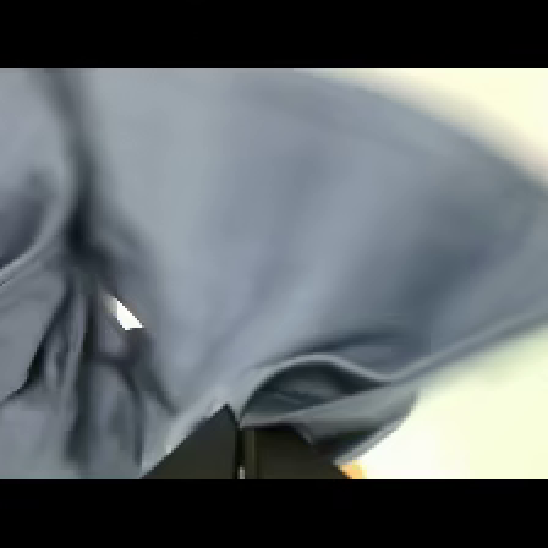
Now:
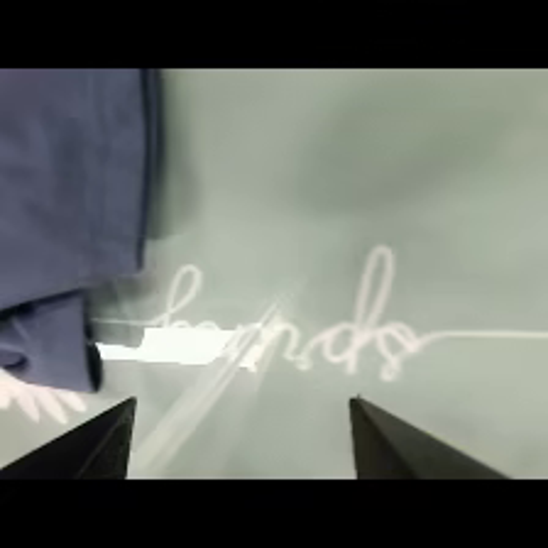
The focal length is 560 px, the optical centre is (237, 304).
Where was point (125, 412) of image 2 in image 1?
on the gripper
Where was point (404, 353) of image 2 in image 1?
out of view
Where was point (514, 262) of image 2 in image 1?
out of view
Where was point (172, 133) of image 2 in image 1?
out of view
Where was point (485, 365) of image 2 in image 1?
out of view
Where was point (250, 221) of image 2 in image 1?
out of view
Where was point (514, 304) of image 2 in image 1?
out of view
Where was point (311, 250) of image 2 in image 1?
out of view
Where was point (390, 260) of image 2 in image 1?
out of view
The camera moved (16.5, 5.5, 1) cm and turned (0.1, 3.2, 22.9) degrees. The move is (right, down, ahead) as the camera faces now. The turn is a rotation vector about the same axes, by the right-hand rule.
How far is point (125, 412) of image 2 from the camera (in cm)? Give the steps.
Same point in image 1: it moves with the camera, so can't triangulate
Estimated depth ≈ 18.1 cm
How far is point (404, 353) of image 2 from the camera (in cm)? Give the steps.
Same point in image 1: out of view, so can't triangulate
Estimated depth ≈ 18.7 cm
